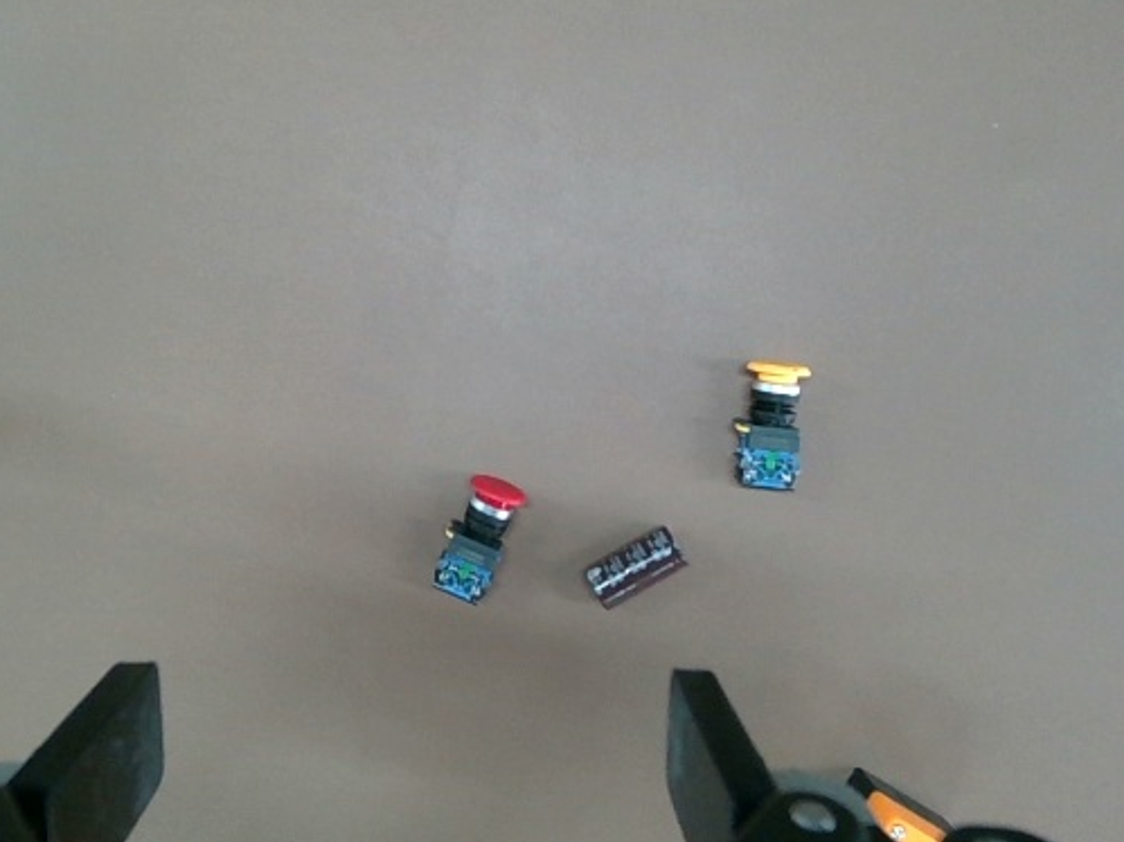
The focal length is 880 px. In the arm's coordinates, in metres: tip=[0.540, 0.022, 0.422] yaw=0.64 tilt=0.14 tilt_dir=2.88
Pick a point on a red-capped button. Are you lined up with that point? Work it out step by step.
Red-capped button: at (498, 494)
Where the gripper would land: (513, 456)
Gap right in the image ≈ -0.009 m
Gap up in the image ≈ -0.022 m
Image right, in the arm's axes = (cos(yaw), sin(yaw)) = (cos(0.64), sin(0.64)) = (0.802, 0.597)
Image up, in the arm's axes = (-sin(yaw), cos(yaw)) = (-0.597, 0.802)
Move = gap right × image right + gap up × image up = -0.009 × (0.802, 0.597) + (-0.022) × (-0.597, 0.802) = (0.006, -0.023) m
Goal = tip + move = (0.540, 0.022) + (0.006, -0.023) = (0.546, -0.001) m
Distance to move = √(0.006² + (-0.023)²) = 0.024 m
Lined up (within 0.02 m)? 0.024 ≥ 0.02, so no
